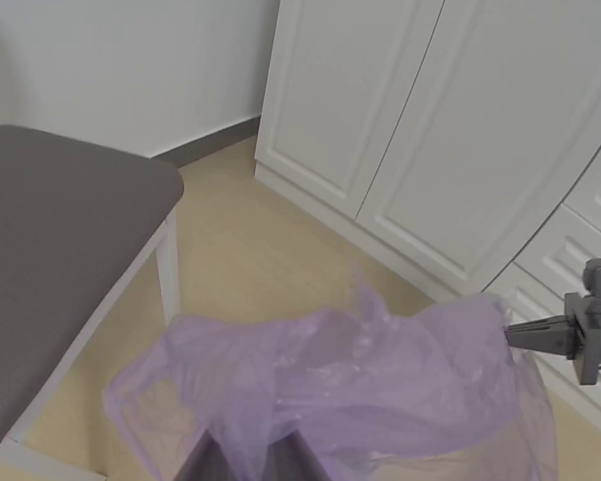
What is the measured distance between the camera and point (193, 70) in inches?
35.32

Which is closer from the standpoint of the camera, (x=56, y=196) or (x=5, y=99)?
(x=56, y=196)

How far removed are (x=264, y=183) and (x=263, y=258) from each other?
1.123ft

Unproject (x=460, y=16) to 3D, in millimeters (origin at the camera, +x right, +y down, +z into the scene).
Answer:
(331, -434, 550)

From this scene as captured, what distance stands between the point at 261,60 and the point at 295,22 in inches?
15.96

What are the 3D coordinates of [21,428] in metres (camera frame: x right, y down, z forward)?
(-0.237, 0.170, 0.198)

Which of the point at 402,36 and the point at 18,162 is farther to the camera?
the point at 402,36

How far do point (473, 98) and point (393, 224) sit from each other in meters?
0.386

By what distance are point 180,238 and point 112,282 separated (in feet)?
2.068

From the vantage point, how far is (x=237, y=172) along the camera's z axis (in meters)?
1.152

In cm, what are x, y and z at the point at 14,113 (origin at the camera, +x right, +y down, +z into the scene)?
(-61.0, -28.3, 51.9)

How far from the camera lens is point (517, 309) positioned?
777 mm

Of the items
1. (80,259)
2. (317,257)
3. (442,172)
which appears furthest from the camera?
(317,257)

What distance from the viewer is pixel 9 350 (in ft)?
0.597

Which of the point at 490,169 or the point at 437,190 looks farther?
the point at 437,190

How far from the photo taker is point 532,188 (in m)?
0.640

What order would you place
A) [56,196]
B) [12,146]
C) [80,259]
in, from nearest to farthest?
1. [80,259]
2. [56,196]
3. [12,146]

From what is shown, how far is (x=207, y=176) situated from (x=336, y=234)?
48.2 centimetres

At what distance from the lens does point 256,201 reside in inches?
41.70

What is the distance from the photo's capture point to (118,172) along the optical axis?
352 millimetres

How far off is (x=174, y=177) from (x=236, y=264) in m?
0.508

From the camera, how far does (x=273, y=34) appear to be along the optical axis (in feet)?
3.551

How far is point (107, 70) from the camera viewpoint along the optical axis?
2.172ft
